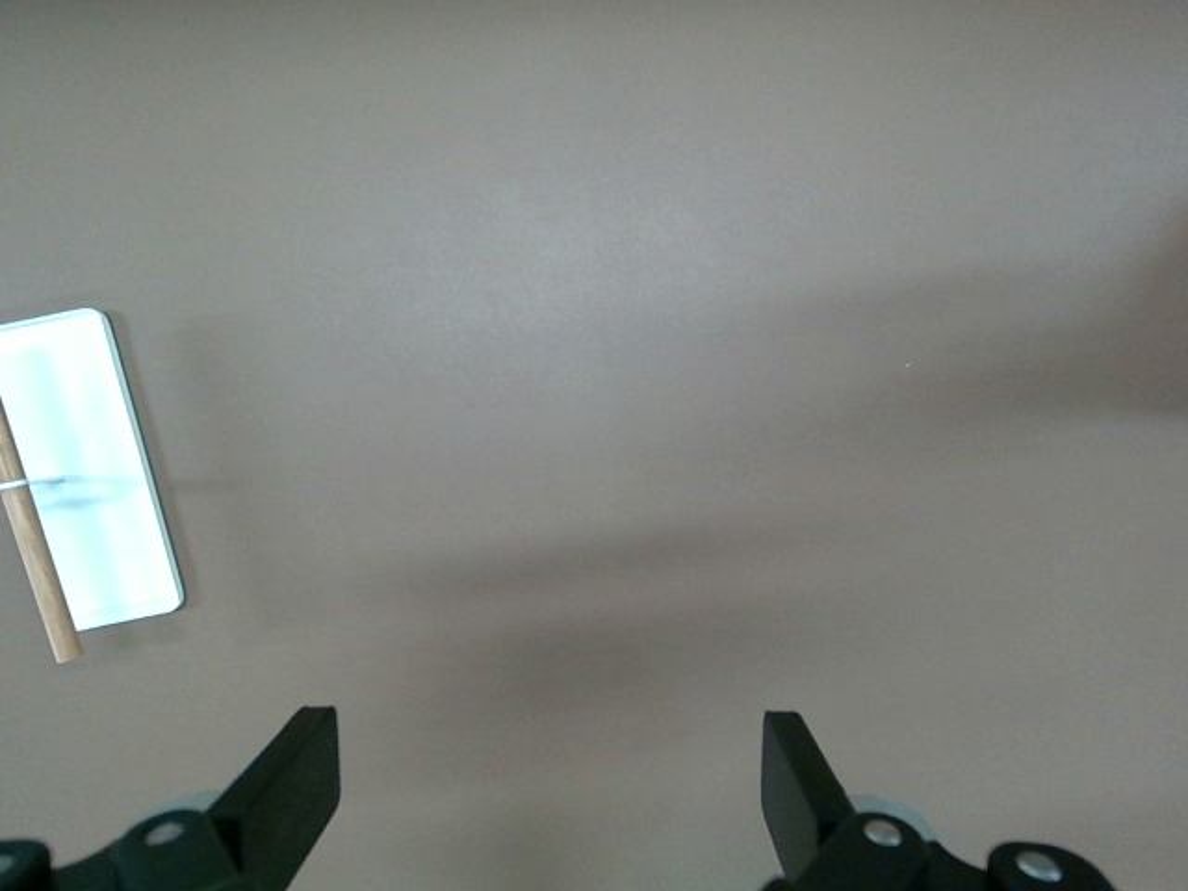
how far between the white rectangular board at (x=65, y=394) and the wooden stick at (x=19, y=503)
Looks like 104 millimetres.

